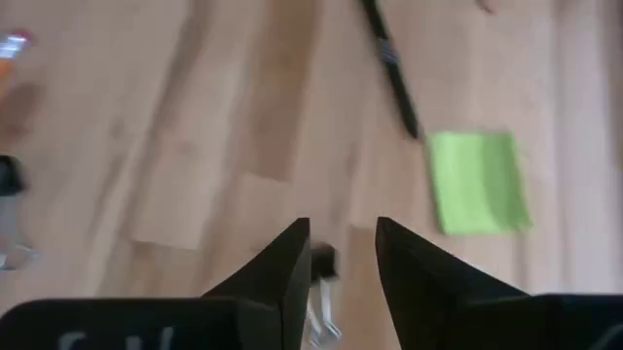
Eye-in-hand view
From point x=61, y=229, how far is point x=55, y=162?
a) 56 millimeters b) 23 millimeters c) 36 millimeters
c) 36 millimeters
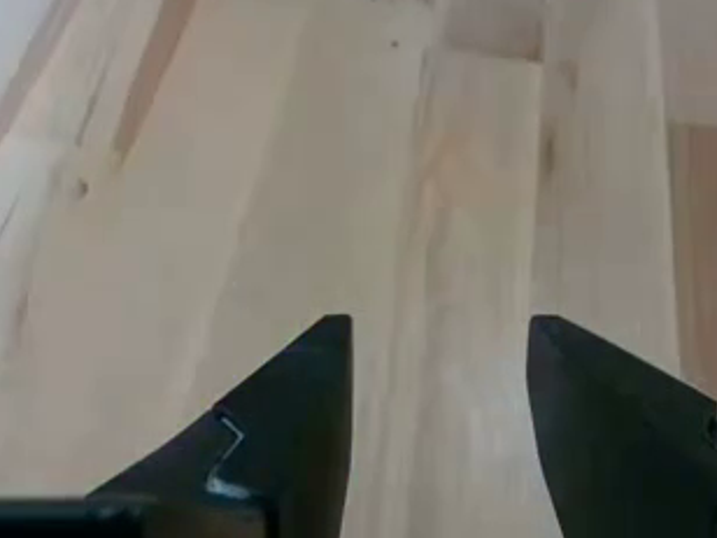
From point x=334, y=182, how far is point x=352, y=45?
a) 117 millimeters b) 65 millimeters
b) 65 millimeters
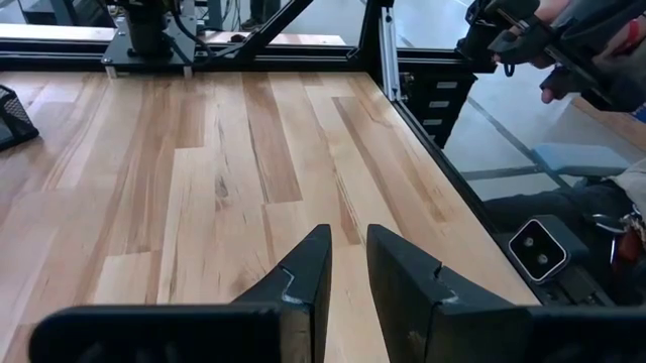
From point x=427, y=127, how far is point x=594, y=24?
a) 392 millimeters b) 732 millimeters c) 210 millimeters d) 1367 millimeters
a) 392 millimeters
